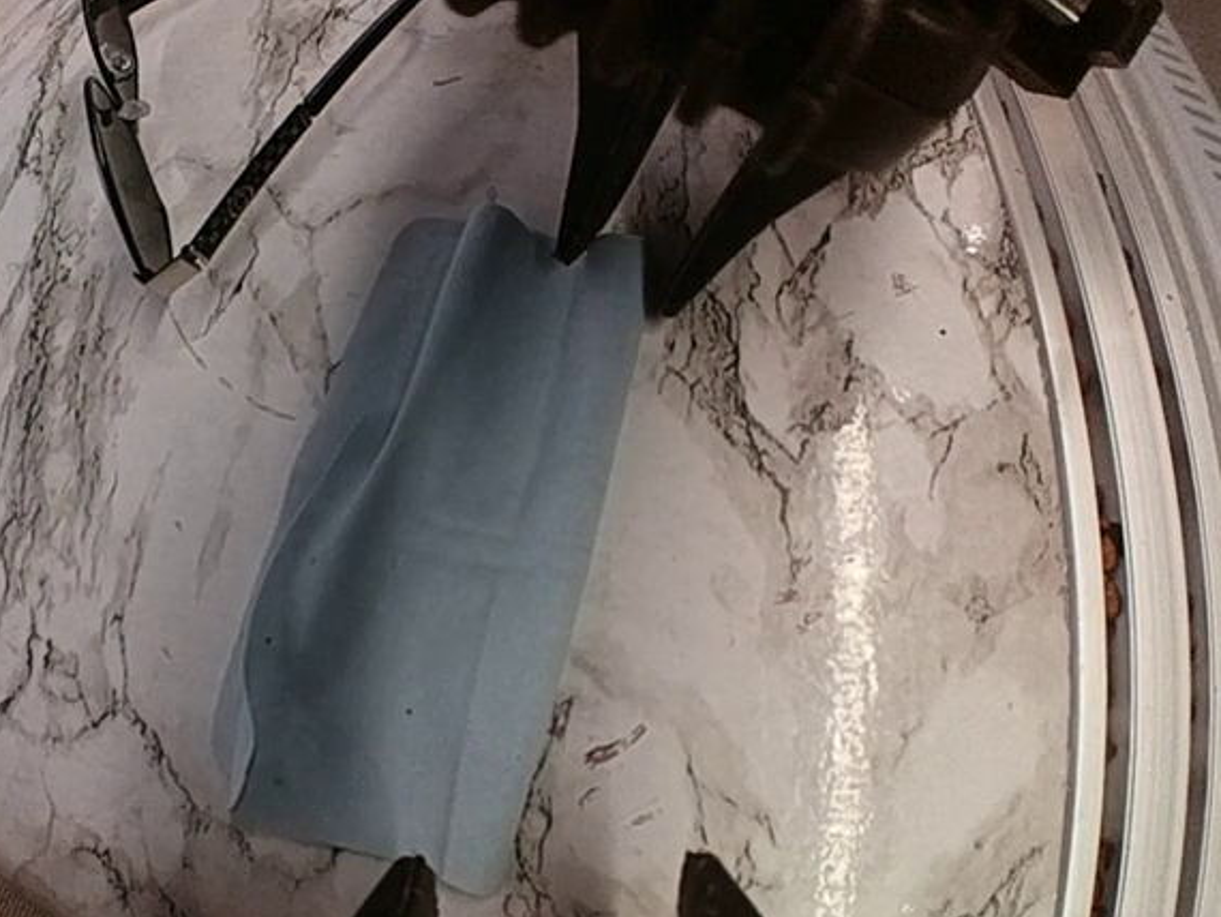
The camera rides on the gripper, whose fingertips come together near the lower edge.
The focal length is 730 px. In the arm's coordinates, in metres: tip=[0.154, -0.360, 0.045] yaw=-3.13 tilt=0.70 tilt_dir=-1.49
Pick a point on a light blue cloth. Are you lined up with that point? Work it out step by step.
Light blue cloth: pixel (429, 562)
Going straight down, the gripper lands at: (567, 842)
Offset right in the image ~ -0.026 m
Offset up in the image ~ 0.055 m
Image right, in the arm's axes = (cos(yaw), sin(yaw)) = (cos(-3.13), sin(-3.13)) = (-1.000, -0.012)
Image up, in the arm's axes = (-sin(yaw), cos(yaw)) = (0.012, -1.000)
Move = offset right * image right + offset up * image up = -0.026 * (-1.000, -0.012) + 0.055 * (0.012, -1.000) = (0.027, -0.055) m
Target = tip + move = (0.154, -0.360) + (0.027, -0.055) = (0.181, -0.415) m
Distance to move = sqrt(0.027**2 + (-0.055)**2) = 0.061 m
Lined up (within 0.02 m)? 0.061 >= 0.02, so no
